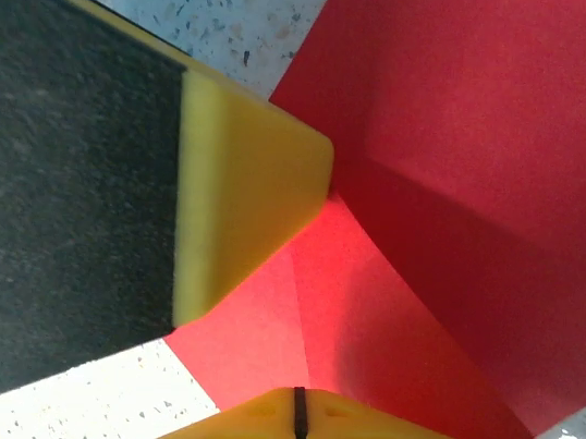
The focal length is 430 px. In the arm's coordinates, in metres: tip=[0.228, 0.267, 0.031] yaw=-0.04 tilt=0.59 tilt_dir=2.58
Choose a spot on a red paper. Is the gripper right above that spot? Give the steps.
Red paper: pixel (478, 110)
Spot straight below the gripper: (342, 370)
Error right in the image ≈ 0.030 m
Error up in the image ≈ 0.062 m
Image right, in the arm's axes = (cos(yaw), sin(yaw)) = (cos(-0.04), sin(-0.04)) = (0.999, -0.040)
Image up, in the arm's axes = (-sin(yaw), cos(yaw)) = (0.040, 0.999)
Move = error right × image right + error up × image up = 0.030 × (0.999, -0.040) + 0.062 × (0.040, 0.999) = (0.032, 0.061) m
Target = tip + move = (0.228, 0.267) + (0.032, 0.061) = (0.260, 0.328) m
Distance to move = √(0.032² + 0.061²) = 0.069 m
Lined up (within 0.02 m)? 0.069 ≥ 0.02, so no
